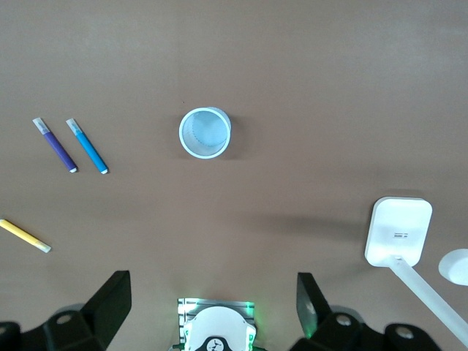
How far must the end effector move forward until its tips are level with the pale blue cup at pixel (x=206, y=131)? In millimeters, please. A rough figure will do.
The pale blue cup at pixel (x=206, y=131) is 433 mm ahead.
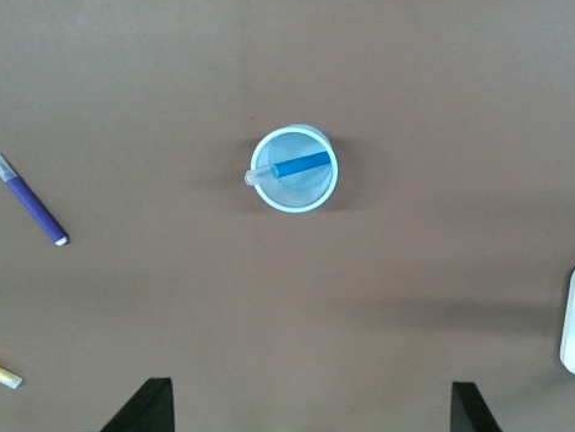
How far must the end effector move forward until its tips are level with the blue cup at pixel (x=310, y=203)? In millimeters, please. A rough figure will do.
The blue cup at pixel (x=310, y=203) is 359 mm ahead.
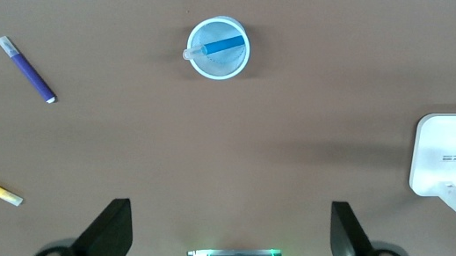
How far must the end effector move forward until its tips are level with the blue cup at pixel (x=218, y=47)? In millimeters, please. A rough figure will do.
The blue cup at pixel (x=218, y=47) is 374 mm ahead.
